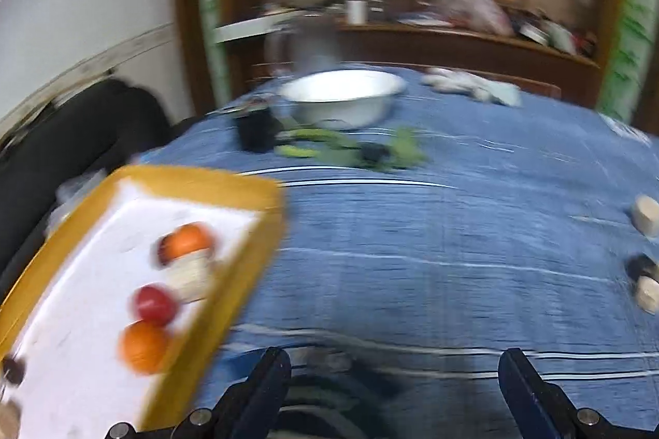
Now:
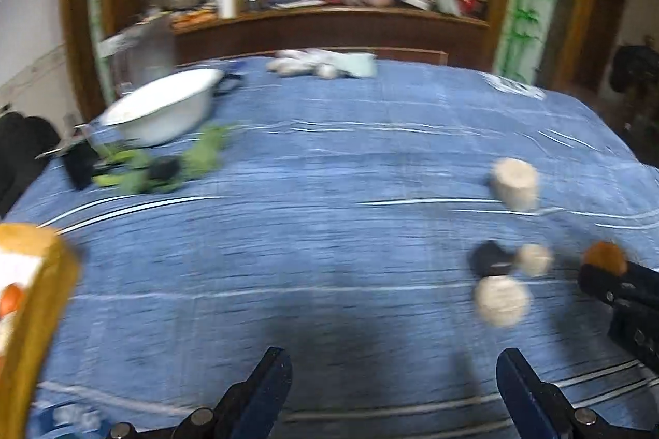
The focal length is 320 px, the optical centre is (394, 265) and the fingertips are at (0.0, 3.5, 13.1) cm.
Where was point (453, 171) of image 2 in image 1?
[604, 200]
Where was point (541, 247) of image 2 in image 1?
out of view
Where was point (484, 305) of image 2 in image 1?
[643, 294]
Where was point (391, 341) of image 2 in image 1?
[591, 311]
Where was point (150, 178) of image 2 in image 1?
[362, 158]
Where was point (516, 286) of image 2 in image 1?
[658, 285]
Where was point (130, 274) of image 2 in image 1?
[359, 236]
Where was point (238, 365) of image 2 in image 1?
[495, 318]
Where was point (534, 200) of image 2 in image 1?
[658, 229]
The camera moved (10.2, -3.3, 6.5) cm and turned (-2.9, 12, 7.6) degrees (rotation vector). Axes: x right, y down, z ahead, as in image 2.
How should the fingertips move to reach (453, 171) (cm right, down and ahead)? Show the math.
Same point in image 1: (604, 200)
Lens distortion: too large to triangulate
Estimated depth ≈ 26.2 cm
Right of the camera ≈ 5.0 cm
Down from the camera ≈ -8.0 cm
Offset = (right, down, depth) − fingertips = (5.0, -8.0, 26.2) − (0.0, 3.5, 13.1) = (5.0, -11.5, 13.1) cm
Is that point where the fingertips would close? no
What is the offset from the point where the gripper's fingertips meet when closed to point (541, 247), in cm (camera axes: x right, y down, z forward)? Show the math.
Same point in image 1: out of view, so can't triangulate
Estimated depth ≈ 19.9 cm
Right of the camera ≈ 9.9 cm
Down from the camera ≈ -1.2 cm
Offset = (right, down, depth) − fingertips = (9.9, -1.2, 19.9) − (0.0, 3.5, 13.1) = (9.9, -4.7, 6.8) cm
Is that point where the fingertips would close? no
